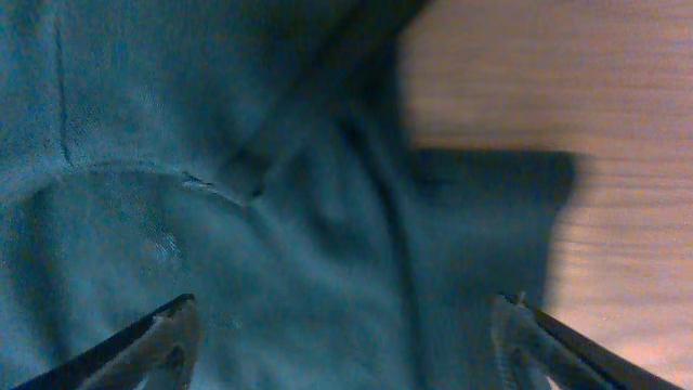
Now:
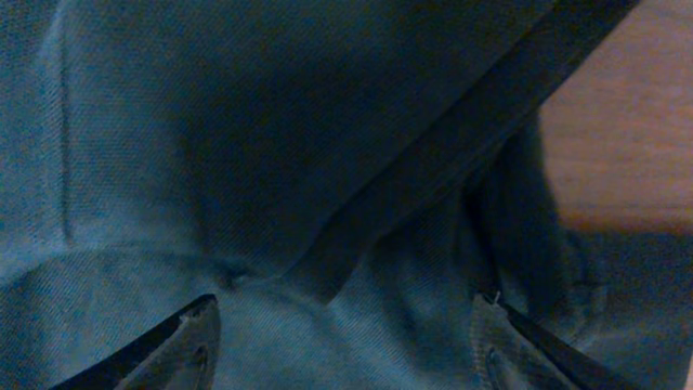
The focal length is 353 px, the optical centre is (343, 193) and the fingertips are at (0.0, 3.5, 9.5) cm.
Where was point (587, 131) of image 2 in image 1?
[443, 76]
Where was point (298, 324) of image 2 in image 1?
[242, 230]
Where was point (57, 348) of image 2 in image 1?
[66, 251]
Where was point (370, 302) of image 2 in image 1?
[291, 209]
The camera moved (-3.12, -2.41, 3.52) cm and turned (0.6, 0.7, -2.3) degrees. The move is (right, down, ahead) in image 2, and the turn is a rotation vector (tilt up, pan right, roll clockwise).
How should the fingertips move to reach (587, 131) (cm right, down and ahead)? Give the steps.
Match in image 1: (443, 76)
Lens distortion: small
With the camera's turn undone = (443, 76) rotated by (-0.6, -0.7, 2.3) degrees = (443, 84)
Parallax in x = 443 − 587 = -144 px
Pixels from centre = 443 − 343 = 100 px
Depth = (focal length × move right − pixels from centre × move ahead) ÷ parallax = (353 × (-3.12) − 100 × 3.52) ÷ (-144) = (-1101.36 − 352) ÷ (-144) = -1453.36 ÷ (-144) = 10.1 cm
Right of the camera = (x − centre x) × depth ÷ focal length = (587 − 343) × 10.1 ÷ 353 = 7.0 cm
Down from the camera = (y − centre y) × depth ÷ focal length = (131 − 193) × 10.1 ÷ 353 = -1.8 cm
From the fingertips = (right, down, depth) − fingertips = (7.0, -1.8, 10.1) − (0.0, 3.5, 9.5) = (7.0, -5.3, 0.6) cm
Is that point where the fingertips would close? no
